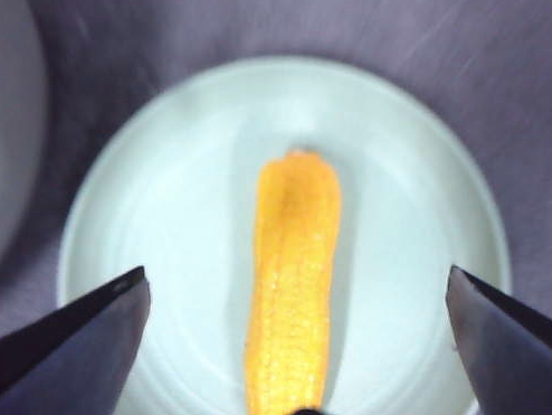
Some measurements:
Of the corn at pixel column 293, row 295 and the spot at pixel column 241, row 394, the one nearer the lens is the corn at pixel column 293, row 295.
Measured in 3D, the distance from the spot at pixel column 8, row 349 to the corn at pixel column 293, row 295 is 14.4cm.
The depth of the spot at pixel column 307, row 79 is 23.6cm.
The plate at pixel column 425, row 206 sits 24.2cm from the camera.
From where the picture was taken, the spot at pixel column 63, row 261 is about 23.4cm away.
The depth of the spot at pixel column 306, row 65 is 23.2cm.
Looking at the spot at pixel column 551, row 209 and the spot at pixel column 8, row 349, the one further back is the spot at pixel column 551, row 209.
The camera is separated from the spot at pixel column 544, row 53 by 25.3cm.
